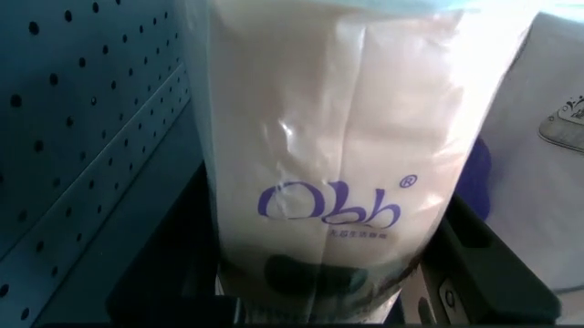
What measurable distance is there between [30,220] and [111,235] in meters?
0.06

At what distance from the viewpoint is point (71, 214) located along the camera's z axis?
0.20 m

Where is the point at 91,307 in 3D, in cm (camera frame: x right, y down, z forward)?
(-12.4, 8.6, 18.8)

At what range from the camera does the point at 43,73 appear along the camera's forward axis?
0.562 feet

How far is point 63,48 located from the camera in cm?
18.4

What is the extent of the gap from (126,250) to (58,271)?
0.129 feet

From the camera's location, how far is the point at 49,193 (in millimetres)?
182

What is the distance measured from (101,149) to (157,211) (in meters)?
0.06

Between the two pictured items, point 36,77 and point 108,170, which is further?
point 108,170

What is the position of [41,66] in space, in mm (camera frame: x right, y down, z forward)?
(-140, -58, 169)

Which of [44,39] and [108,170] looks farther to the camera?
[108,170]

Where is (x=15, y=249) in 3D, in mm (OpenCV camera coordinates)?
(-148, 43, 163)

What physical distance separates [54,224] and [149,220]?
0.06m

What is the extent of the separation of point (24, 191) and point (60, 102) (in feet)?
0.19

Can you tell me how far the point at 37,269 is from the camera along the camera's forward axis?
0.18 meters

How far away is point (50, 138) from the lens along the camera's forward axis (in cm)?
18.1

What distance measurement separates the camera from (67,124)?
0.20m

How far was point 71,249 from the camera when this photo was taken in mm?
202

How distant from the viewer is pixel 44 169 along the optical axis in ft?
0.58
